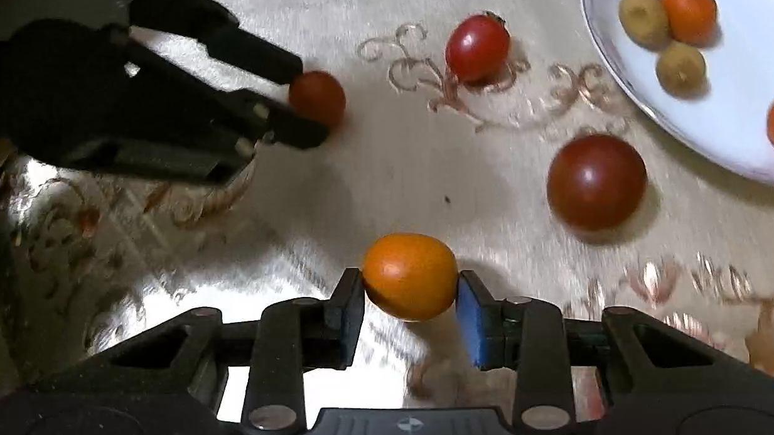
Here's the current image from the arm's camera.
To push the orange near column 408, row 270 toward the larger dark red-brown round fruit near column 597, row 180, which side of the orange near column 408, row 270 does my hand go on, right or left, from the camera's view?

Left

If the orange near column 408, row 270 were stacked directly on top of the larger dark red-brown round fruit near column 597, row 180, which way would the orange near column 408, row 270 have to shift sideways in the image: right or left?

Right

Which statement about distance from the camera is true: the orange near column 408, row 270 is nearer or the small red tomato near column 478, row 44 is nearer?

The orange is nearer

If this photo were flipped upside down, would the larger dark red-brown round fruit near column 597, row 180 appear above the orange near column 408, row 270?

No

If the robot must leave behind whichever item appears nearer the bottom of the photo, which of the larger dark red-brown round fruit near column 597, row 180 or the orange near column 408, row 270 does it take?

The larger dark red-brown round fruit

